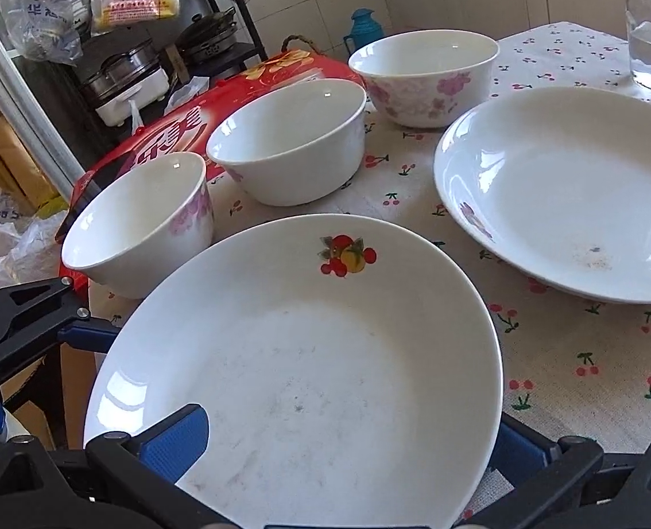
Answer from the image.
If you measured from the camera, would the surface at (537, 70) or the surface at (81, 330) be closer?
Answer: the surface at (81, 330)
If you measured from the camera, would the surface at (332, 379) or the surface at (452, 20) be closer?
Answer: the surface at (332, 379)
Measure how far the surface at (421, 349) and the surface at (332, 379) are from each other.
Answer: 1.6 in
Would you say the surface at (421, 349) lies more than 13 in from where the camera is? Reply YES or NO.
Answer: NO
